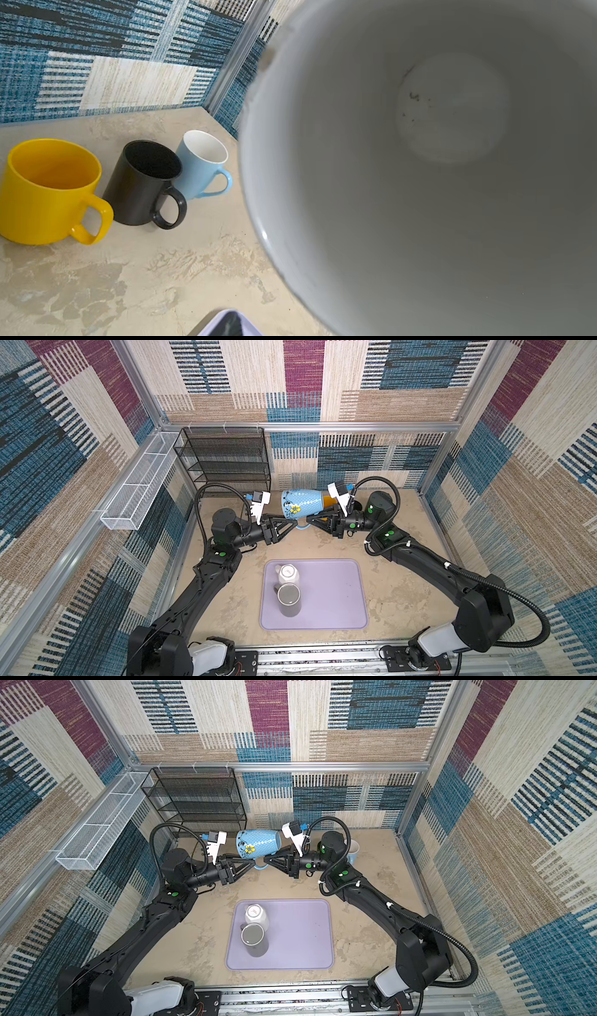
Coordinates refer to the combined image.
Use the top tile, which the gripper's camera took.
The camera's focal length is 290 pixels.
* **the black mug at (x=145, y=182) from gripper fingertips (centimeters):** 39.6
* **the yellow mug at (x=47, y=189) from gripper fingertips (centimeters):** 36.7
